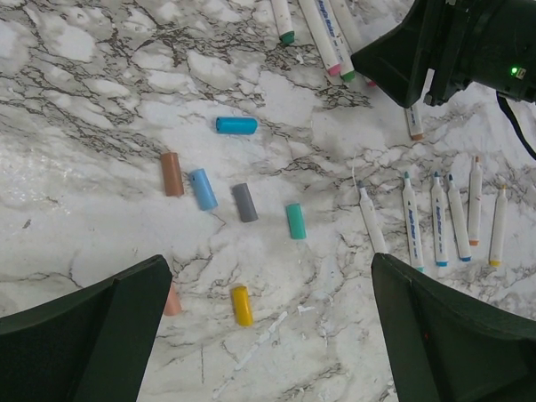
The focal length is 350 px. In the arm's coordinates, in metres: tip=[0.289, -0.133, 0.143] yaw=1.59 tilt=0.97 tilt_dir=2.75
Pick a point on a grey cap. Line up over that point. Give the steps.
Grey cap: at (241, 191)
Going straight down, the gripper lands at: (187, 240)
Error right in the image ~ 0.041 m
Error up in the image ~ 0.038 m
Image right, in the arm's axes = (cos(yaw), sin(yaw)) = (cos(1.59), sin(1.59)) = (-0.019, 1.000)
Image up, in the arm's axes = (-sin(yaw), cos(yaw)) = (-1.000, -0.019)
Move = error right * image right + error up * image up = 0.041 * (-0.019, 1.000) + 0.038 * (-1.000, -0.019) = (-0.039, 0.040) m
New position = tip + move = (0.289, -0.133) + (-0.039, 0.040) = (0.250, -0.093) m
Length of the move = sqrt((-0.039)**2 + 0.040**2) = 0.056 m
Lined up to begin with (within 0.02 m)? 0.056 >= 0.02, so no
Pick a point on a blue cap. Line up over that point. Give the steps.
Blue cap: at (227, 124)
Going straight down, the gripper lands at: (187, 240)
Error right in the image ~ 0.028 m
Error up in the image ~ 0.088 m
Image right, in the arm's axes = (cos(yaw), sin(yaw)) = (cos(1.59), sin(1.59)) = (-0.019, 1.000)
Image up, in the arm's axes = (-sin(yaw), cos(yaw)) = (-1.000, -0.019)
Move = error right * image right + error up * image up = 0.028 * (-0.019, 1.000) + 0.088 * (-1.000, -0.019) = (-0.089, 0.026) m
New position = tip + move = (0.289, -0.133) + (-0.089, 0.026) = (0.200, -0.107) m
Length of the move = sqrt((-0.089)**2 + 0.026**2) = 0.093 m
Lined up to begin with (within 0.02 m)? 0.093 >= 0.02, so no
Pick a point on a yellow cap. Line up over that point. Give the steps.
Yellow cap: at (243, 309)
Going straight down, the gripper lands at: (187, 240)
Error right in the image ~ 0.043 m
Error up in the image ~ -0.056 m
Image right, in the arm's axes = (cos(yaw), sin(yaw)) = (cos(1.59), sin(1.59)) = (-0.019, 1.000)
Image up, in the arm's axes = (-sin(yaw), cos(yaw)) = (-1.000, -0.019)
Move = error right * image right + error up * image up = 0.043 * (-0.019, 1.000) + (-0.056) * (-1.000, -0.019) = (0.055, 0.044) m
New position = tip + move = (0.289, -0.133) + (0.055, 0.044) = (0.344, -0.089) m
Length of the move = sqrt(0.055**2 + 0.044**2) = 0.070 m
Lined up to begin with (within 0.02 m)? 0.070 >= 0.02, so no
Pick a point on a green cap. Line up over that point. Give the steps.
Green cap: at (288, 37)
Going straight down, the gripper lands at: (187, 240)
Error right in the image ~ 0.081 m
Error up in the image ~ 0.166 m
Image right, in the arm's axes = (cos(yaw), sin(yaw)) = (cos(1.59), sin(1.59)) = (-0.019, 1.000)
Image up, in the arm's axes = (-sin(yaw), cos(yaw)) = (-1.000, -0.019)
Move = error right * image right + error up * image up = 0.081 * (-0.019, 1.000) + 0.166 * (-1.000, -0.019) = (-0.168, 0.078) m
New position = tip + move = (0.289, -0.133) + (-0.168, 0.078) = (0.121, -0.055) m
Length of the move = sqrt((-0.168)**2 + 0.078**2) = 0.185 m
Lined up to begin with (within 0.02 m)? 0.185 >= 0.02, so no
